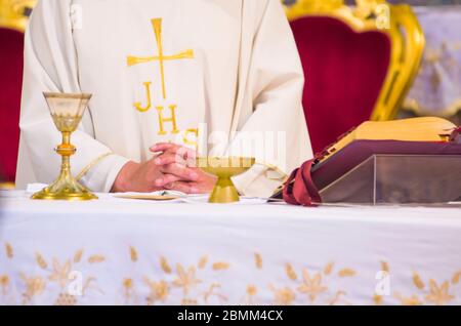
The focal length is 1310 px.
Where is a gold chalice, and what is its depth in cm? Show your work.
Pixel: (66, 125)
Edges: (65, 199), (67, 93)
Span in pixels = √((67 - 65)² + (199 - 93)²) = 106 px
True span ≈ 21.8 cm
Distance = focal length · true span / span in pixels = 1310 · 21.8 / 106 = 269.4 cm
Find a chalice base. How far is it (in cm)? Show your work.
Pixel: (65, 191)
Edges: (32, 196), (93, 194)
Span in pixels = √((93 - 32)² + (196 - 194)²) = 61 px
True span ≈ 12.6 cm
Distance = focal length · true span / span in pixels = 1310 · 12.6 / 61 = 270.6 cm
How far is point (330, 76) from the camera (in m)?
4.056
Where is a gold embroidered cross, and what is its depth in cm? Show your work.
Pixel: (161, 55)
Edges: (158, 18), (164, 98)
Span in pixels = √((164 - 158)² + (98 - 18)²) = 80 px
True span ≈ 22.0 cm
Distance = focal length · true span / span in pixels = 1310 · 22.0 / 80 = 360.2 cm
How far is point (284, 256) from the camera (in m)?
2.372
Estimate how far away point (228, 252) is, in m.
2.379
